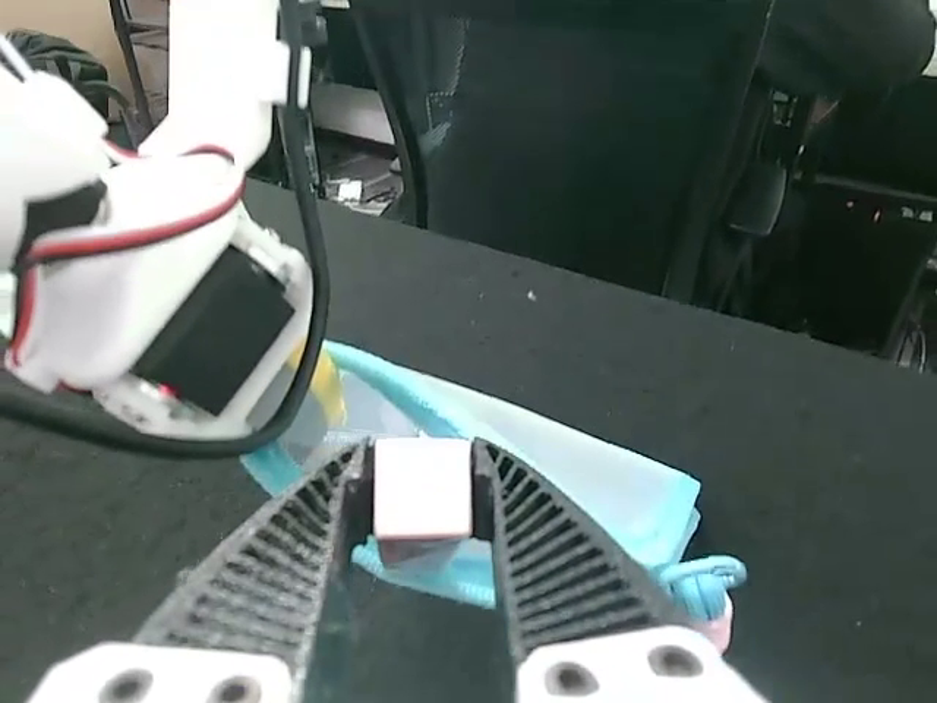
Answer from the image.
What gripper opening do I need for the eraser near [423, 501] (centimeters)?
Around 1.7 centimeters, I'd say.
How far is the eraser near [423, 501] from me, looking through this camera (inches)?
That's 4.7 inches.
